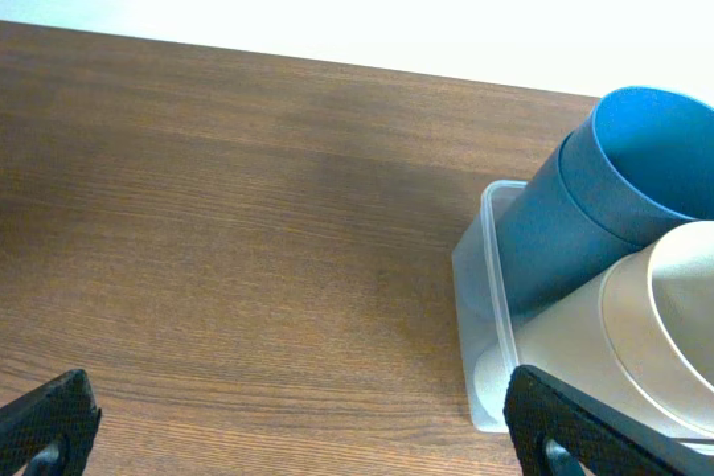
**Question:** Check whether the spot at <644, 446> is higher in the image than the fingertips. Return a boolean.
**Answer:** False.

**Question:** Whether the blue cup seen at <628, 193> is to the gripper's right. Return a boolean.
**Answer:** true

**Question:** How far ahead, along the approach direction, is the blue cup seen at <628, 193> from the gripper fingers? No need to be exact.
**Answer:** Approx. 13 cm.

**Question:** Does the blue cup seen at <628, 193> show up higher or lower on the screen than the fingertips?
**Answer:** Higher.

